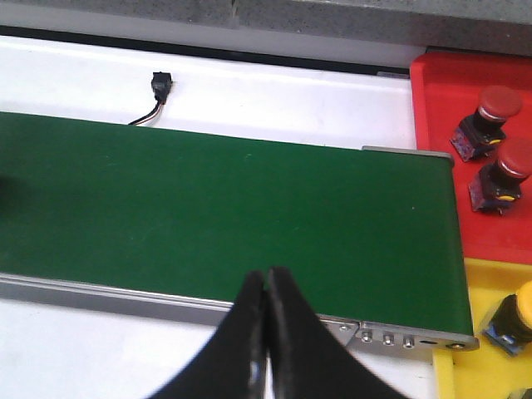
lateral delta fingertips to the glossy green conveyor belt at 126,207
[A] right by 11.3 centimeters
[B] left by 11.3 centimeters
[B] left by 11.3 centimeters
In 3D, how far are the fingertips from the yellow button at 524,293?
[A] 24.9 centimeters
[B] 54.4 centimeters
[C] 119.0 centimeters
[A] 24.9 centimeters
With 10 centimeters more along my pointing direction, would I still be short of the red button at 501,101?
[A] Yes
[B] No
[A] Yes
Please say whether the red button at 501,101 lies to the right of the robot's hand.
[A] Yes
[B] No
[A] Yes
Is the glossy green conveyor belt still farther away than 9 centimeters along the line the tool tip is pointing?
[A] Yes
[B] No
[A] Yes
Horizontal alignment with the yellow tray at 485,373 requires moving which way, left or right?
[A] left
[B] right
[B] right
In camera terms, does the TCP go up or down to point at the yellow tray?
[A] down
[B] up
[A] down
Up-down offset from the TCP line to the red button at 501,101, per the wrist camera? (in cm)
up by 1.4 centimeters
